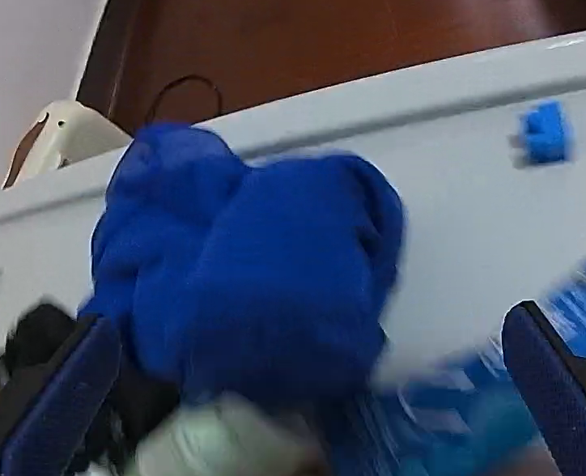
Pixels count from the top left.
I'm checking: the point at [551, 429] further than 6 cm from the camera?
Yes.
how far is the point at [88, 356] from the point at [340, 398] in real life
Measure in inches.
It's about 3.5 in.
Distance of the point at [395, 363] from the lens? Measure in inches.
Estimated at 7.2 in.
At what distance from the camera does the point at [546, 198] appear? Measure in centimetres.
I'd estimate 17.7 cm.
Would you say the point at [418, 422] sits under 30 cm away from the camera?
Yes.
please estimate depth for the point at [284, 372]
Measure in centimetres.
Roughly 13.4 cm from the viewpoint.
